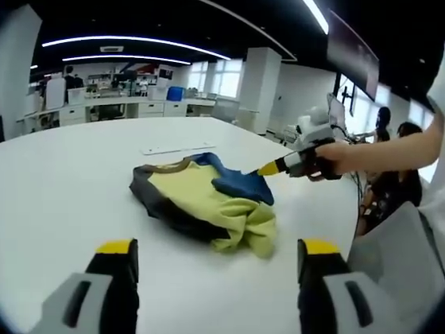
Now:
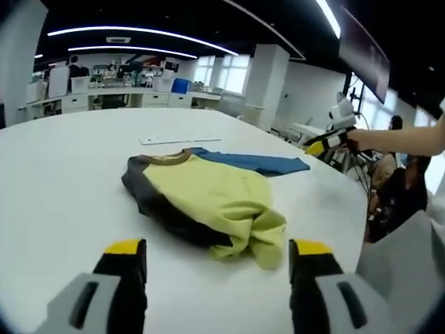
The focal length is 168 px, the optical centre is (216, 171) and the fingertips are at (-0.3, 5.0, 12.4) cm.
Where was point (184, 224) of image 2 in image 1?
[189, 222]
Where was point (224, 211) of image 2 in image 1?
[222, 209]
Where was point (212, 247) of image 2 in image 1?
[213, 241]
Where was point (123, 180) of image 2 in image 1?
[131, 189]
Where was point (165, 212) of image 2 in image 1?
[172, 214]
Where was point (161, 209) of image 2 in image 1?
[168, 211]
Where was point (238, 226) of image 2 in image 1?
[234, 221]
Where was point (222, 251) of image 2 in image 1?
[221, 244]
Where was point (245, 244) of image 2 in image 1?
[241, 236]
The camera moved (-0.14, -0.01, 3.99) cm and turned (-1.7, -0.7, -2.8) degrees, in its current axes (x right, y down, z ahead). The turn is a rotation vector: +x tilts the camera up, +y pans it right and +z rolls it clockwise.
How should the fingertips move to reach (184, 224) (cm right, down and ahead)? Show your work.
Same point in image 1: (189, 222)
Lens distortion: too large to triangulate
Depth ≈ 19.5 cm
Right of the camera ≈ -3.8 cm
Down from the camera ≈ 6.4 cm
Offset = (right, down, depth) − fingertips = (-3.8, 6.4, 19.5) − (-0.3, 5.0, 12.4) = (-3.5, 1.4, 7.1) cm
Between the fingers? no
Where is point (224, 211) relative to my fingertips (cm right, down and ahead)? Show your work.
Same point in image 1: (222, 209)
Lens distortion: small
Corrected for the turn = (222, 209) rotated by (1.7, 0.7, 2.8) degrees = (222, 204)
Disparity in y = 204 − 211 = -7 px, too small to triangulate
Depth ≈ 20.0 cm
Right of the camera = (x − centre x) × depth / focal length = (224 − 216) × 20.0 / 168 = 1.0 cm
Down from the camera = (y − centre y) × depth / focal length = (211 − 171) × 20.0 / 168 = 4.8 cm
Offset = (right, down, depth) − fingertips = (1.0, 4.8, 20.0) − (-0.3, 5.0, 12.4) = (1.3, -0.2, 7.6) cm
Between the fingers? no
